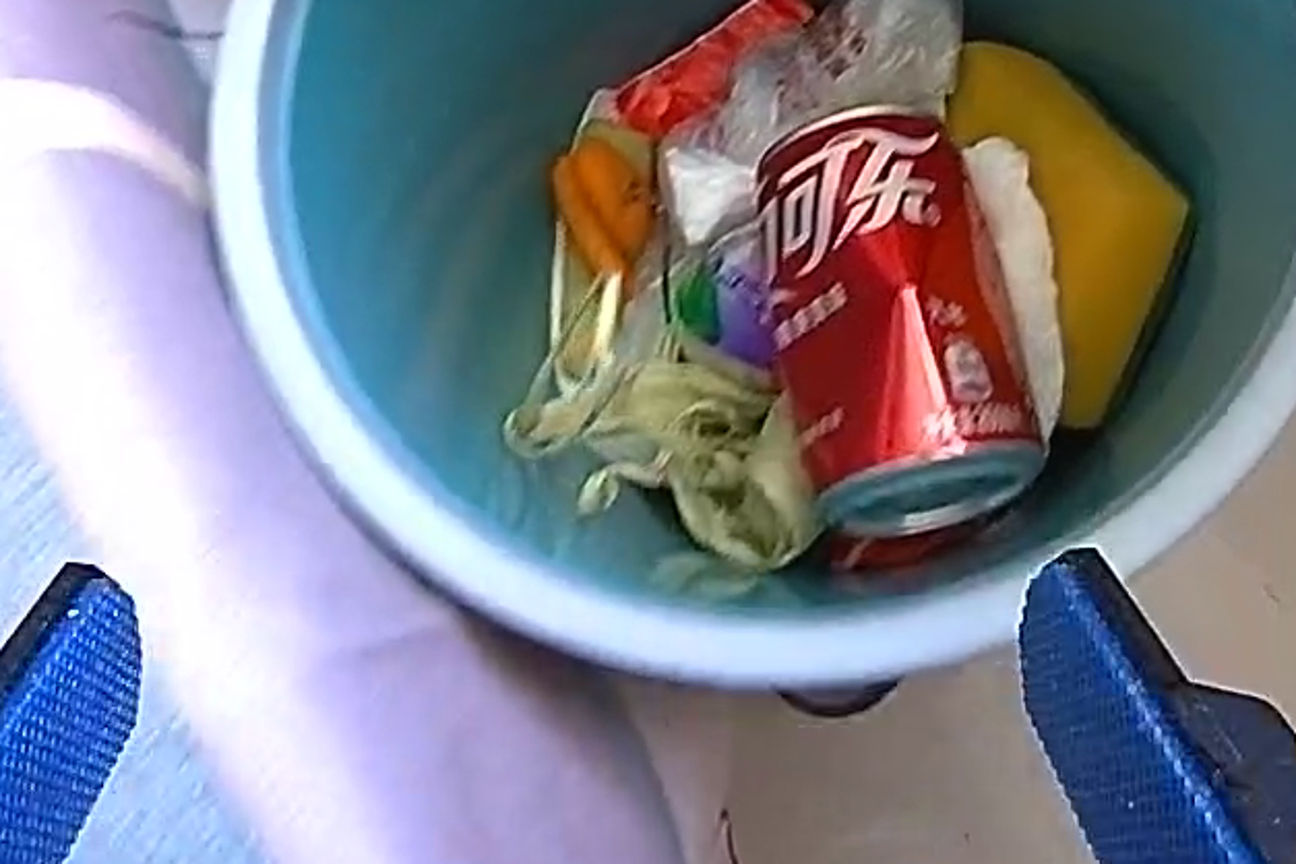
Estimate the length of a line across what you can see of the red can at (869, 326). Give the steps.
True span ≈ 5.7 cm
Endpoints: (775, 351), (1001, 292)
Span in pixels = √((1001 - 775)² + (351 - 292)²) = 234 px
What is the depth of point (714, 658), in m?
0.205
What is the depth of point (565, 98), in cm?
41.0
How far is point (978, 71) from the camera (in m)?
0.380
